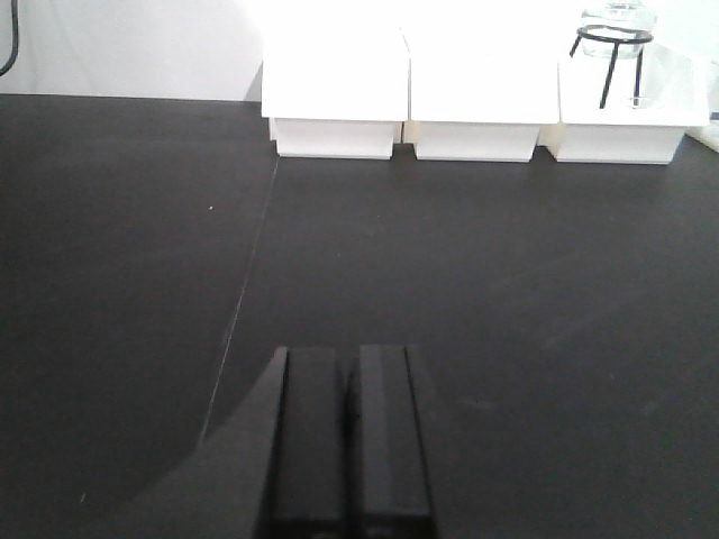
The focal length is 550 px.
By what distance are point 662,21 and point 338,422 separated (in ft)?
2.794

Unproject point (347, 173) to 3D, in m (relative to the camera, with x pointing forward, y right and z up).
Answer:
(0.588, 0.004, 0.076)

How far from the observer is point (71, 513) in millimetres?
253

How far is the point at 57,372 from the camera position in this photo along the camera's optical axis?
12.91 inches

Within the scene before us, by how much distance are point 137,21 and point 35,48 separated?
148 millimetres

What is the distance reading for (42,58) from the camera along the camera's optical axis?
30.04 inches

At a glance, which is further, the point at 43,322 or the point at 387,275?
the point at 387,275

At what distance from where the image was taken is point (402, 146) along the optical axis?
0.664 meters

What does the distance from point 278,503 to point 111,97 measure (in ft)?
2.676

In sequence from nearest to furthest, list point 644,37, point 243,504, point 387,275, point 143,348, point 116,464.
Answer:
point 243,504, point 116,464, point 143,348, point 387,275, point 644,37

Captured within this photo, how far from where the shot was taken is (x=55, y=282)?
0.405 metres

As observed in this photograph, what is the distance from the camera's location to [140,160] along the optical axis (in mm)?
602

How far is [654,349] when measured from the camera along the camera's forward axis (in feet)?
1.179

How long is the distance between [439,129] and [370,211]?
15.4 centimetres

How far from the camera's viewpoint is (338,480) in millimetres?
78

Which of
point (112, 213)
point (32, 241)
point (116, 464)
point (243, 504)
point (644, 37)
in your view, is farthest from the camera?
point (644, 37)

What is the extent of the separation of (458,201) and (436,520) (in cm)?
48.9

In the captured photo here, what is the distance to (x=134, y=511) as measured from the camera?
0.213 ft

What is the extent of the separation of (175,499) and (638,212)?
55.0 cm

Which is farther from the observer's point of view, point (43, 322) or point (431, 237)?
point (431, 237)

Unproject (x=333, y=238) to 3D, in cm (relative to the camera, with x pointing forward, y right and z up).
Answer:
(47.1, -0.9, 0.6)

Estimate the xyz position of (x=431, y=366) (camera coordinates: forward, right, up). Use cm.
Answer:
(33.9, 5.4, -7.4)
